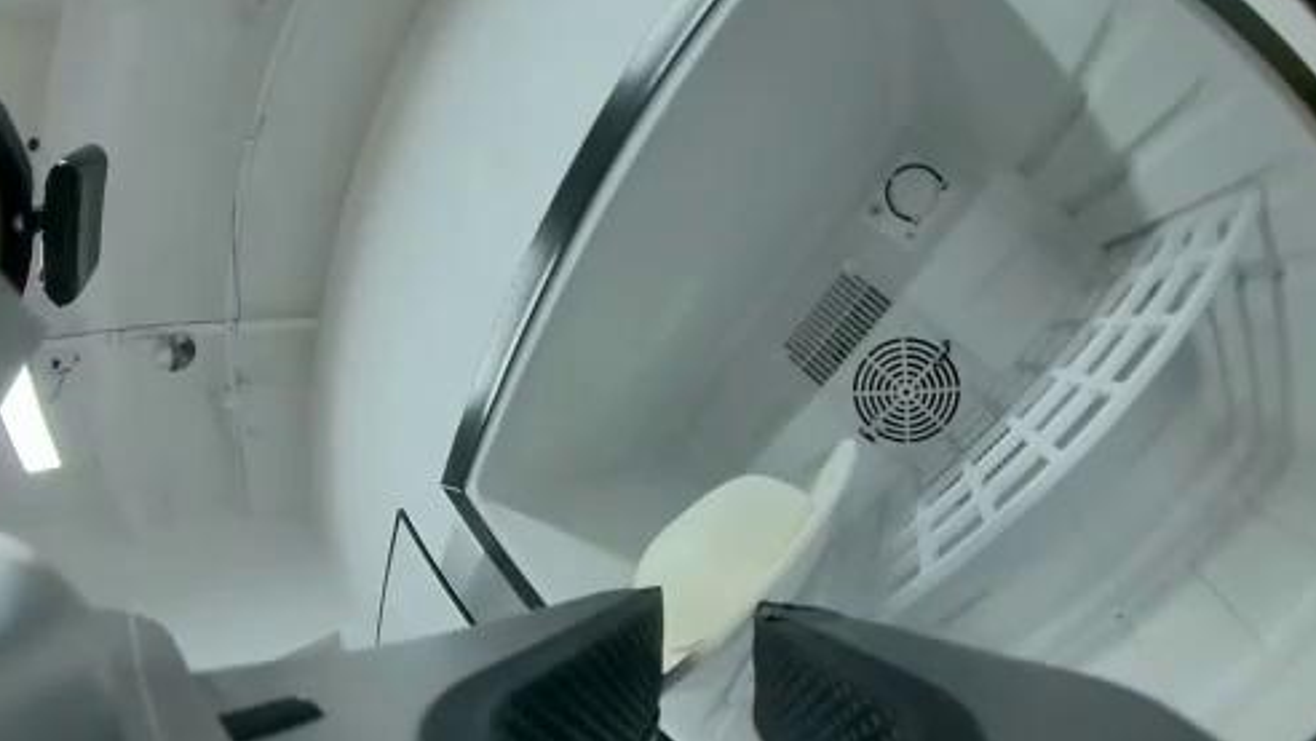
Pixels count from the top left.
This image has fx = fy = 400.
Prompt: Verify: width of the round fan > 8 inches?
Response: no

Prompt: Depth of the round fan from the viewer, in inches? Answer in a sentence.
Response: That's 11.1 inches.

